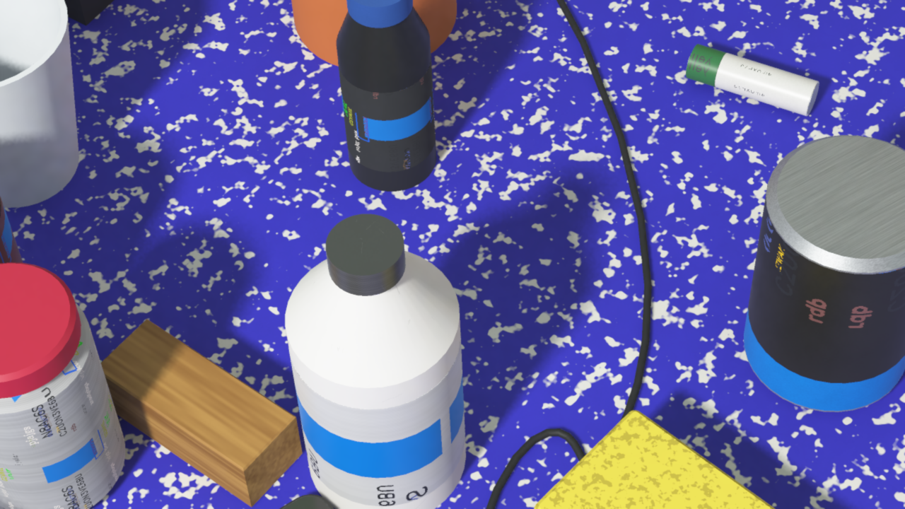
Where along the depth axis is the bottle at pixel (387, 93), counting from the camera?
Approximately 87.7 cm
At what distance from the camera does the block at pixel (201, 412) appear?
Approximately 81.9 cm
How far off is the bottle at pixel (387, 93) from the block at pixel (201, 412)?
Approximately 17.3 cm
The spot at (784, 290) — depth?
Approximately 79.4 cm
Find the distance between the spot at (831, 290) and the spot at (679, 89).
Approximately 22.2 cm
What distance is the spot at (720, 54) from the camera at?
Approximately 95.9 cm
